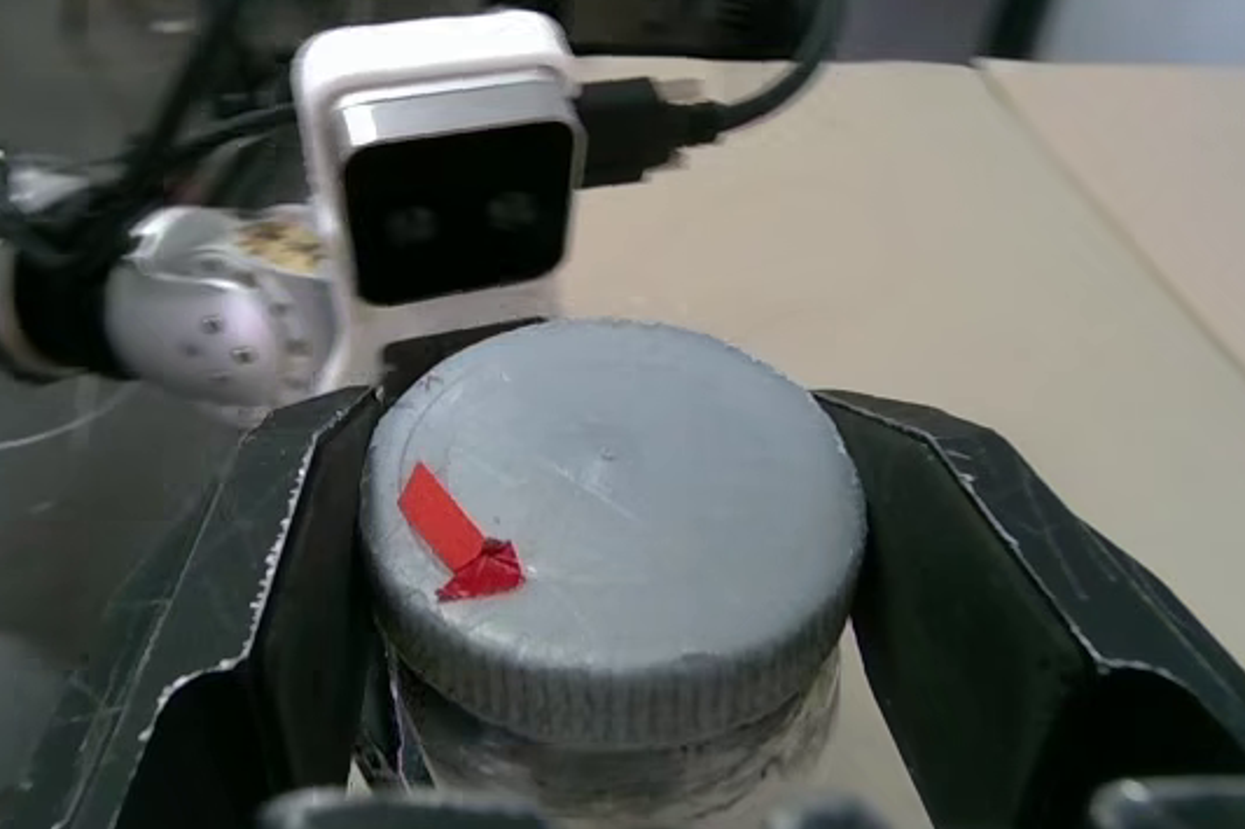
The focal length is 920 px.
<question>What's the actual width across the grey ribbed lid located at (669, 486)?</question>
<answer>0.044 m</answer>
